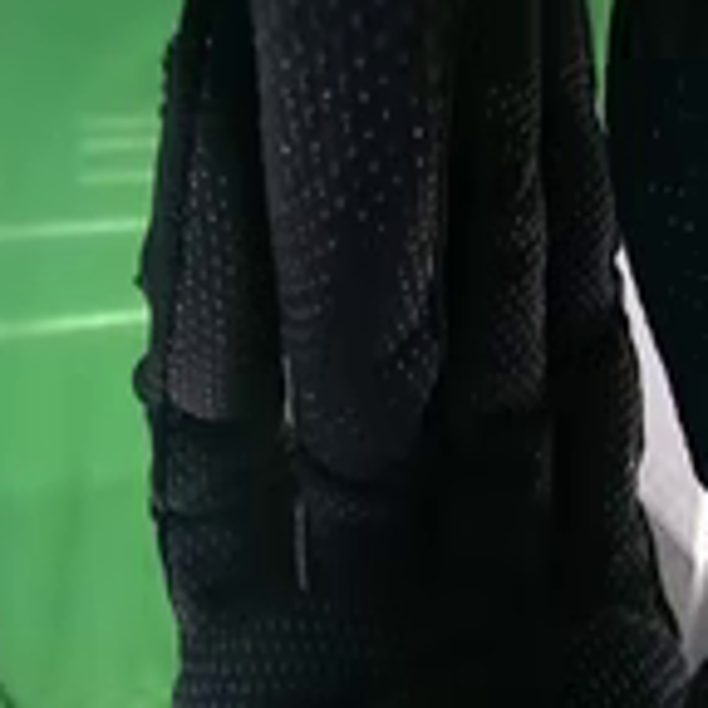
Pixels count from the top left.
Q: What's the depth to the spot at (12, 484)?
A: 123.4 centimeters
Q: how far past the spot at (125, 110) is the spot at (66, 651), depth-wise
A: 21.0 centimeters
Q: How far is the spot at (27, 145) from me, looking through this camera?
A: 110.7 centimeters
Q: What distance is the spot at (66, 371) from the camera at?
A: 120.4 centimeters
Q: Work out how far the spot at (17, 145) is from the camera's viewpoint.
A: 110.5 centimeters
